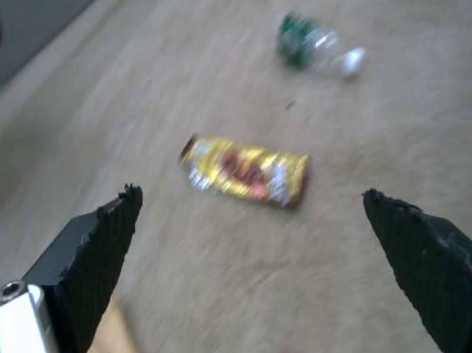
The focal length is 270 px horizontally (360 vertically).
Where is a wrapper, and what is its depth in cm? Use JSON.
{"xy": [246, 171], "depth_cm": 40.8}
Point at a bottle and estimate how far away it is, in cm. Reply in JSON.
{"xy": [319, 45], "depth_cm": 47.3}
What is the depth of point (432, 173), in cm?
34.9
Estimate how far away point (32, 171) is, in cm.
54.4
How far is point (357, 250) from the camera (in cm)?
32.2
